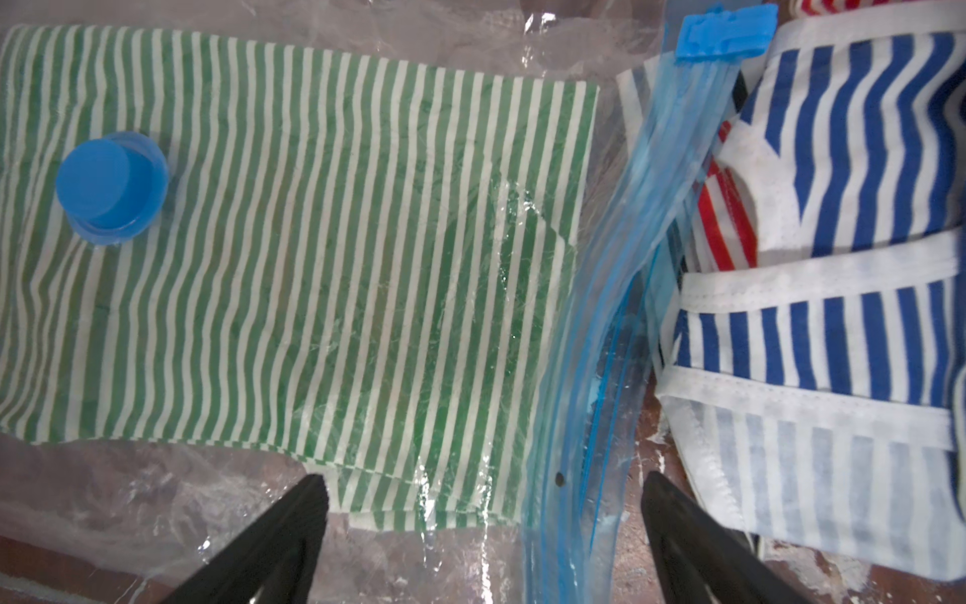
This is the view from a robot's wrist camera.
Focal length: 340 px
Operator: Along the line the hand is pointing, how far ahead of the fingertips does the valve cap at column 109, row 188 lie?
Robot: 9.7 cm
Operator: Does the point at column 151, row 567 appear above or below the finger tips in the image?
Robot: below
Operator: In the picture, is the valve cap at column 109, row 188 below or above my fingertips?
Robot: above
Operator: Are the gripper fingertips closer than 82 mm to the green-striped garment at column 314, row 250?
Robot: no
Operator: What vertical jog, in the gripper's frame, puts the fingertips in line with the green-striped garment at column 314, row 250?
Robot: up: 3.2 cm
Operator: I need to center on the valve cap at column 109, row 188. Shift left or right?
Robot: left
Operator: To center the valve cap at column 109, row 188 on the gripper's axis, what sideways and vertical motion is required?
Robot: left: 17.0 cm; up: 6.1 cm
